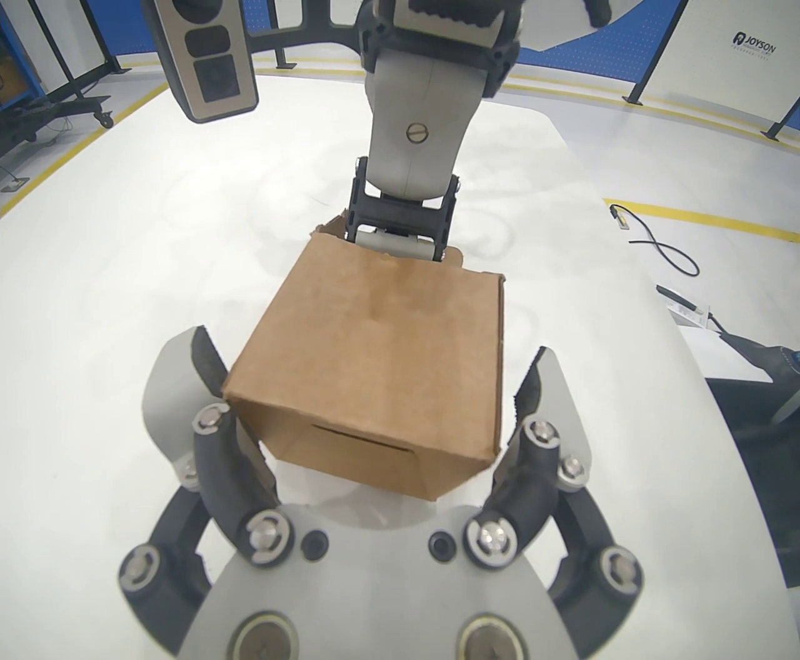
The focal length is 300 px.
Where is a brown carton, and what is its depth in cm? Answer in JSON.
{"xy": [367, 372], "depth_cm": 9.4}
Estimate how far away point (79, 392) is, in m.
0.161
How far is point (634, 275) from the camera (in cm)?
25.3
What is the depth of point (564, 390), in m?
0.102
